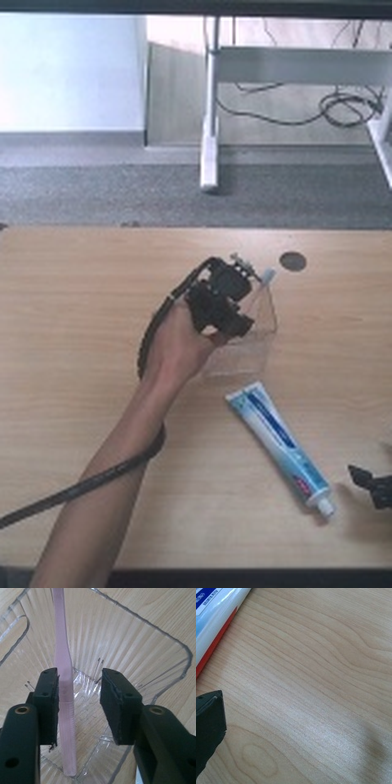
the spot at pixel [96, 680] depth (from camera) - 19.9 cm.
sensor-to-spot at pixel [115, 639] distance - 21.5 cm.
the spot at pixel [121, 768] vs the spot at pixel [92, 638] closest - The spot at pixel [121, 768].
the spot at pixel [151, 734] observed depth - 7.0 cm.
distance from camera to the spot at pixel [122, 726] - 8.5 cm.
